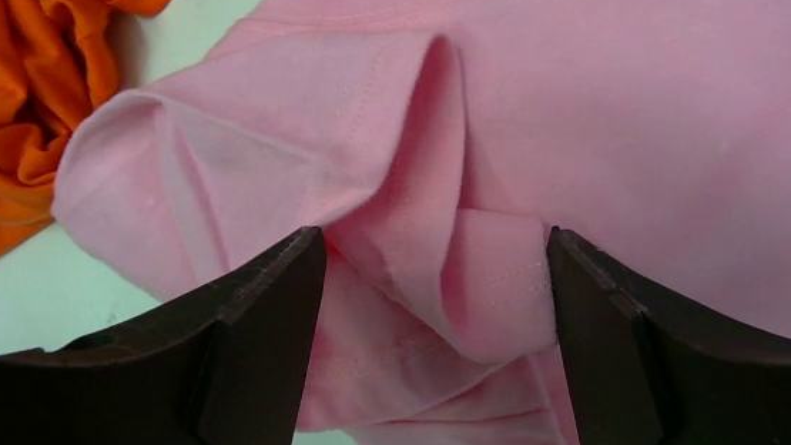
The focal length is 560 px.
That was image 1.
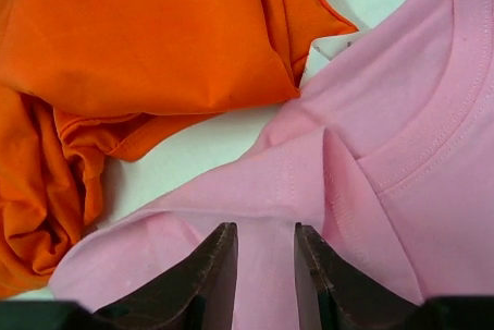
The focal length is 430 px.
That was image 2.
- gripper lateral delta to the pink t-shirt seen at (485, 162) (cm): 10 right
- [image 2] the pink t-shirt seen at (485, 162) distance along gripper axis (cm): 4
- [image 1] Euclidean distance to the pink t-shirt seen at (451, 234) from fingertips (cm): 1
